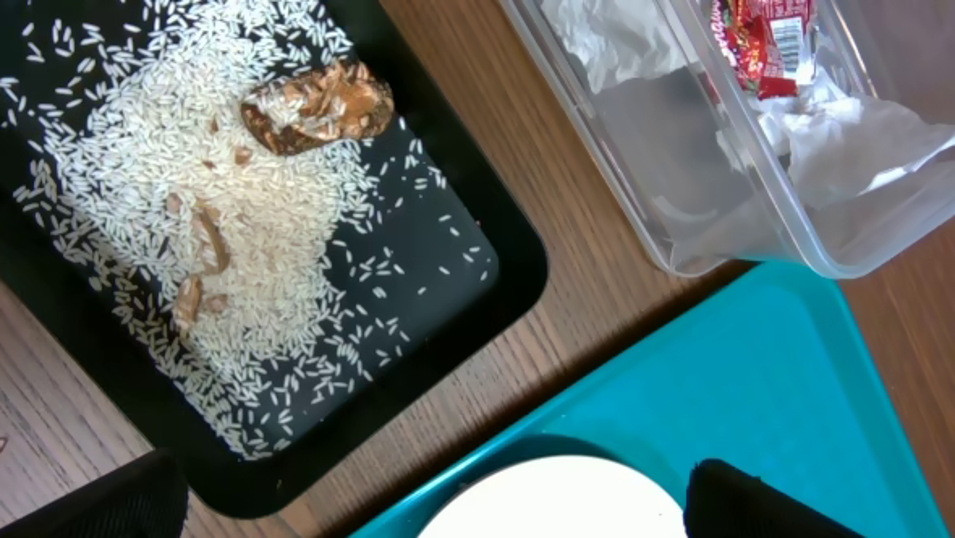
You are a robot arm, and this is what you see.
which direction should the robot hand go, and how much, to face the pale plate at <534, 519> straight on
In cm, please. Roughly is fine.
Answer: right by 5cm; down by 16cm
Quick one: is the teal tray at <826, 375> leftward of the tool tip? Answer yes or no.
Answer: no
How far from the camera would you say the teal tray at <826, 375> is? In cm, please. Roughly is fine.
Answer: around 33cm
Along the gripper's pointing direction, would the pale plate at <534, 519> lie beyond a 10cm advance? Answer yes or no.
Answer: yes
